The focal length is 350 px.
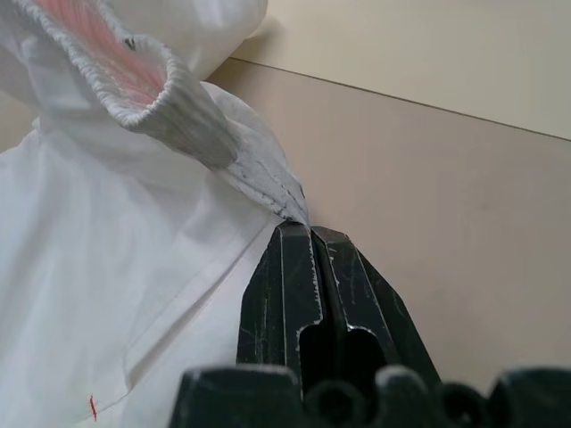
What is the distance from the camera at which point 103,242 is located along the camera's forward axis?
0.200 m

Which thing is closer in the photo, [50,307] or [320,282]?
[320,282]

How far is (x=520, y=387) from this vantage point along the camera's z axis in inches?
1.81

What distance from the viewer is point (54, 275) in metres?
0.199

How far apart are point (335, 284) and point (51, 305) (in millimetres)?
186

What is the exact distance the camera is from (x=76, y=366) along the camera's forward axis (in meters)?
0.164

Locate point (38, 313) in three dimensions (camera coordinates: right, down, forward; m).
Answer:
(-0.131, 0.054, 0.188)

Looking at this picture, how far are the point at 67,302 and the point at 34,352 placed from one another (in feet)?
0.089

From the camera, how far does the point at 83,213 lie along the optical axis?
0.215 meters

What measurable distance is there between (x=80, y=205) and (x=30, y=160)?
69 mm

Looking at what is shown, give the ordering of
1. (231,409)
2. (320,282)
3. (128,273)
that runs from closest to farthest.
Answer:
(231,409)
(320,282)
(128,273)

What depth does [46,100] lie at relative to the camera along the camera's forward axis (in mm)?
189

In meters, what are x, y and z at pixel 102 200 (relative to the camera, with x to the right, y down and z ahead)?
(-0.110, -0.008, 0.215)

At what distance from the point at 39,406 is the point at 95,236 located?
87 millimetres

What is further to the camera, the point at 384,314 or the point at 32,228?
the point at 32,228

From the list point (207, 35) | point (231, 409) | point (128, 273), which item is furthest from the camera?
point (207, 35)

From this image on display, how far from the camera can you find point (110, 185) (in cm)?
21.6

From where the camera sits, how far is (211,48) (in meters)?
0.250

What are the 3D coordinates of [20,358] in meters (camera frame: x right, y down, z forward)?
(-0.134, 0.075, 0.179)

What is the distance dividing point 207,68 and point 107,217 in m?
0.132

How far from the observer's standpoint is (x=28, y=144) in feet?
0.847

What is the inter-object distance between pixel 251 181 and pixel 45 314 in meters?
0.159

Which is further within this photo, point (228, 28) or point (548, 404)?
point (228, 28)
